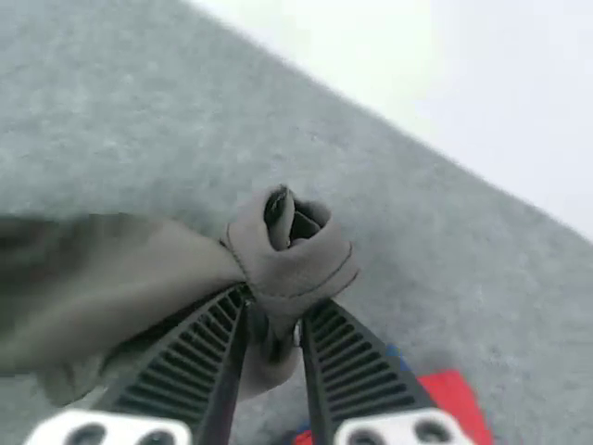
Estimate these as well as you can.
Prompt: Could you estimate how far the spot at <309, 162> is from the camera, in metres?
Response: 0.40 metres from the camera.

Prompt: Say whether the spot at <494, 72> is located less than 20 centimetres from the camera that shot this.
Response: Nope.

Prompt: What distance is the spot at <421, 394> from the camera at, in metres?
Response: 0.08 metres from the camera.

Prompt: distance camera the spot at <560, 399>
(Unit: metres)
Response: About 0.40 metres from the camera.

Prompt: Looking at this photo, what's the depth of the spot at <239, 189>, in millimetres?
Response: About 368 millimetres.

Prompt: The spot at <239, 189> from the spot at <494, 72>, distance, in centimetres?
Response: Looks like 25 centimetres.

